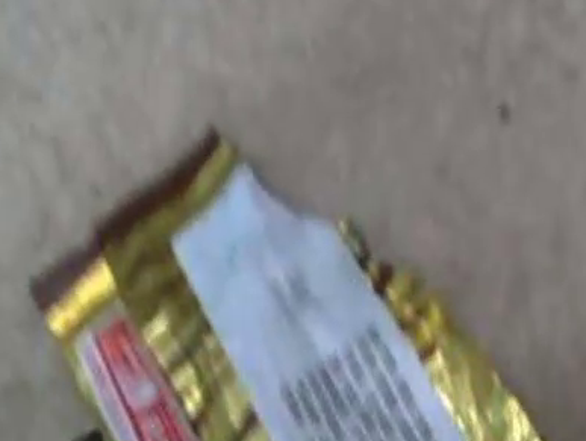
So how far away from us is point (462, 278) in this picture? Around 13.9 cm.
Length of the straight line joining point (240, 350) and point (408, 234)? Around 3.6 cm, point to point.
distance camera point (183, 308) Around 14.5 cm.
